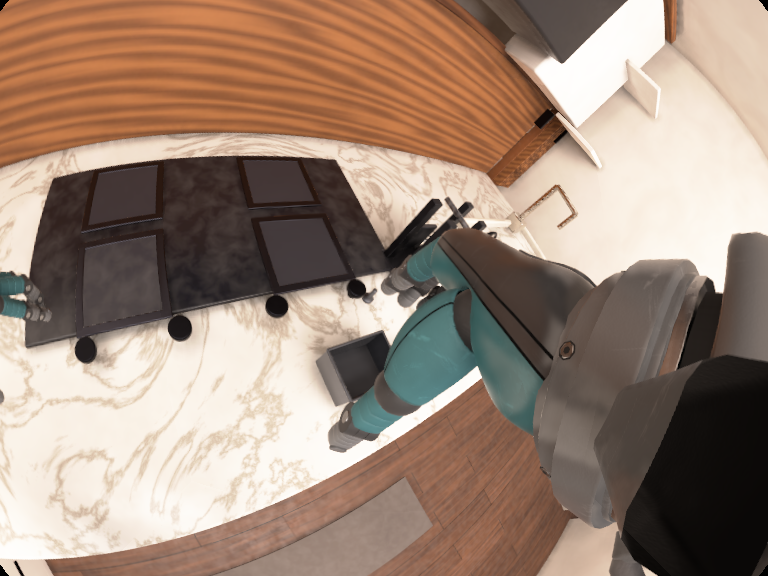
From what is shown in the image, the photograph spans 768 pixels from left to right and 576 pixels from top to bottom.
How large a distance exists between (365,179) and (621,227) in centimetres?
163.4

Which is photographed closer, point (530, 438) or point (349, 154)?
point (349, 154)

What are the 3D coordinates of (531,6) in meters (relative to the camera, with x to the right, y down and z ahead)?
(0.405, -0.774, 0.429)

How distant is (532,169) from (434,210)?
1.594 m

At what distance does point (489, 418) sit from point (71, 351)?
2.317m

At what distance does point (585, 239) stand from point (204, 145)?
6.942 feet

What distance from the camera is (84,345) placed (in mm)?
286

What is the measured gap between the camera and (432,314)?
0.092 meters

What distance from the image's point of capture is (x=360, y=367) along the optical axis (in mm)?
620

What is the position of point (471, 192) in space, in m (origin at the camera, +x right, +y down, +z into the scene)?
(0.485, -0.530, 1.472)

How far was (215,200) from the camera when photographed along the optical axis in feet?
2.000

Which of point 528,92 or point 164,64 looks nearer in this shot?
point 164,64

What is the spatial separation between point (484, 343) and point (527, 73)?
1.513 metres

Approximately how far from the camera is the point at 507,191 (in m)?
1.951

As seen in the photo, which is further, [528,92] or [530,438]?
[530,438]

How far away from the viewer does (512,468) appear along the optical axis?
177.9cm

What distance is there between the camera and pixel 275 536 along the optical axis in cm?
90.4

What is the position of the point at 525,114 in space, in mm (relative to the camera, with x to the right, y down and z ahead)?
(841, -1032, 1332)

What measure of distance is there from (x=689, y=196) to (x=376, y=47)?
6.232 ft

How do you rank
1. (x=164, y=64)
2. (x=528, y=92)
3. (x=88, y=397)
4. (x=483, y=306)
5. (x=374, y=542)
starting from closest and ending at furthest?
(x=483, y=306) → (x=88, y=397) → (x=164, y=64) → (x=374, y=542) → (x=528, y=92)

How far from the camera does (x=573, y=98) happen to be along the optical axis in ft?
3.237

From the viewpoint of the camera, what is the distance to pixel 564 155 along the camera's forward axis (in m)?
1.545

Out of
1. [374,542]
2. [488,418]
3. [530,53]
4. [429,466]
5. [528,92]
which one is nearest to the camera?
[530,53]
